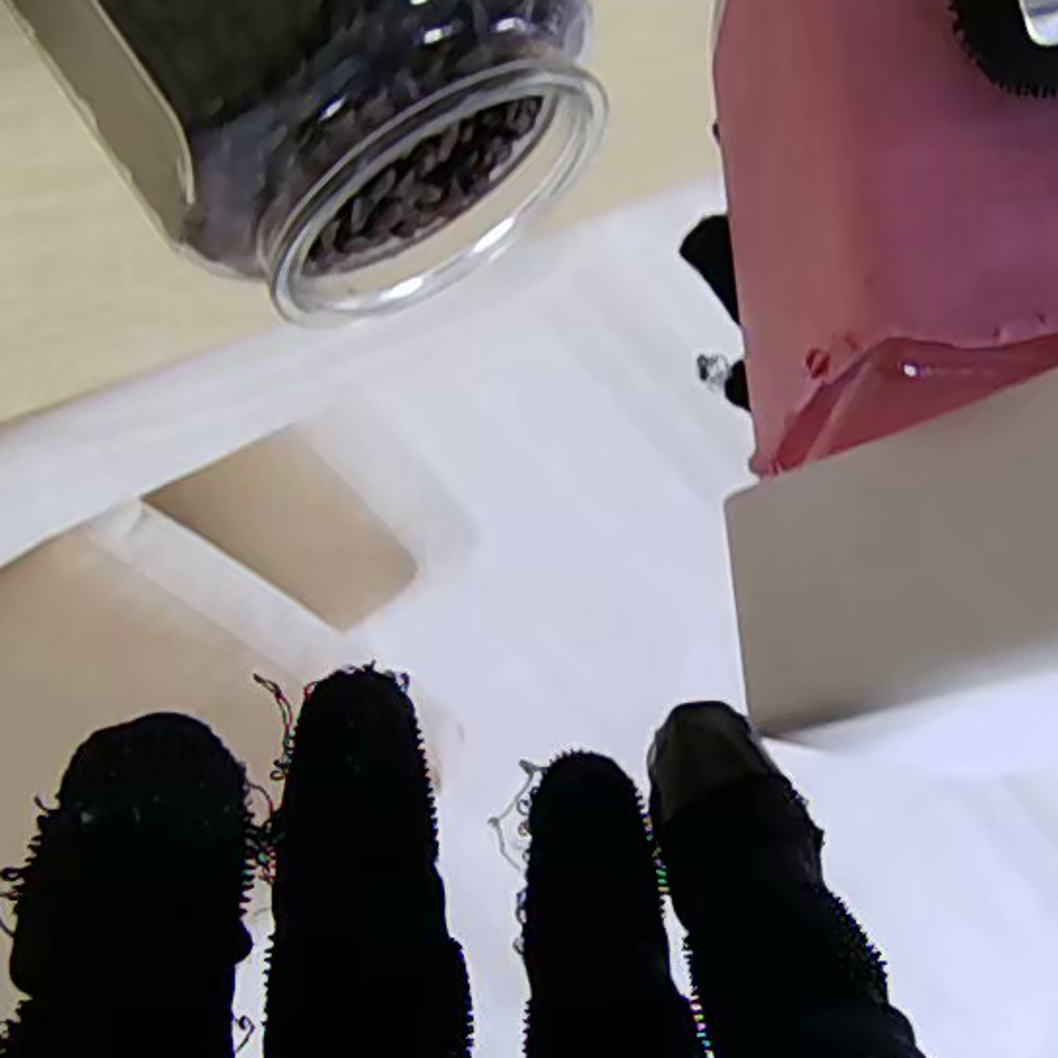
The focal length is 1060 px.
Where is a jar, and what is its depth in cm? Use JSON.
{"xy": [315, 39], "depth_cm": 21.2}
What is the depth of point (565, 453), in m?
0.682
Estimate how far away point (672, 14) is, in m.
0.572
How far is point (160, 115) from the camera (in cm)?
22.3
